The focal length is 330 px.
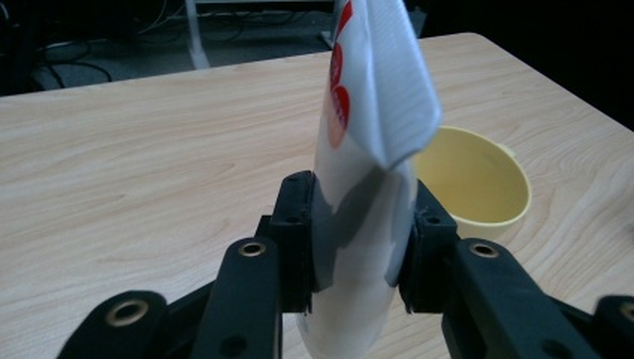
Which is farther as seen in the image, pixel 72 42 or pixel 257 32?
pixel 257 32

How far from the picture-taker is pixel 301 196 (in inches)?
3.60

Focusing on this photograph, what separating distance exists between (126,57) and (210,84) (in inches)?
54.83

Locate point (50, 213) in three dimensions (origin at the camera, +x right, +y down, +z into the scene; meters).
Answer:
(-0.217, 0.027, 0.261)

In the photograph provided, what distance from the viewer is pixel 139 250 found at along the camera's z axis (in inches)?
9.86

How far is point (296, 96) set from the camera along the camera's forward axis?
1.330 feet

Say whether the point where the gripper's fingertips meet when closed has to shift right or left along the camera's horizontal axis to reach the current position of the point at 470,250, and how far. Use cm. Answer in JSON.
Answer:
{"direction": "right", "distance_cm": 2.4}

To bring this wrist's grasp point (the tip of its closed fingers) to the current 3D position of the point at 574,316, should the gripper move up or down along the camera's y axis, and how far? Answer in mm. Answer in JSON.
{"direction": "down", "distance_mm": 19}

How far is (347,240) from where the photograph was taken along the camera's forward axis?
0.072 metres

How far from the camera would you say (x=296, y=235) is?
0.078 meters

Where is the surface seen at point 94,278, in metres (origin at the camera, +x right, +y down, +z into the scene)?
(-0.161, 0.072, 0.233)

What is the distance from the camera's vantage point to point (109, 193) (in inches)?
11.02

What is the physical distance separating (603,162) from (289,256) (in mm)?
481

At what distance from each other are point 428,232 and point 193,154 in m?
0.289

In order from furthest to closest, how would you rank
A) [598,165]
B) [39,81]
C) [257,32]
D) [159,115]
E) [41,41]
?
[257,32] → [41,41] → [39,81] → [598,165] → [159,115]

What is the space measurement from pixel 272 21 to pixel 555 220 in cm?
190.8

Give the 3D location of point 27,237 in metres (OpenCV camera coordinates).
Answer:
(-0.221, 0.044, 0.246)

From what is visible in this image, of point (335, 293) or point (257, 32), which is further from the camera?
point (257, 32)

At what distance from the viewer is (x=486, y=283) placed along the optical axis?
61mm

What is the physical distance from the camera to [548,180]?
0.362 metres

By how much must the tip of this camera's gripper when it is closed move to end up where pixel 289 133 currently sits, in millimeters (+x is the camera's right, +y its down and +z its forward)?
(-40, -58, 245)

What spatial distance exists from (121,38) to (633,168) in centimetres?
161.9

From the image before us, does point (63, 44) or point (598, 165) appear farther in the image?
point (63, 44)

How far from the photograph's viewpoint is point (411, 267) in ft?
0.261

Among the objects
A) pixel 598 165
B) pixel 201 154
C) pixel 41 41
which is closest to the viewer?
pixel 201 154

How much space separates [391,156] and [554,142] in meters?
0.453

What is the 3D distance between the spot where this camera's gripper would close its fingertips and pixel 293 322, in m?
0.152
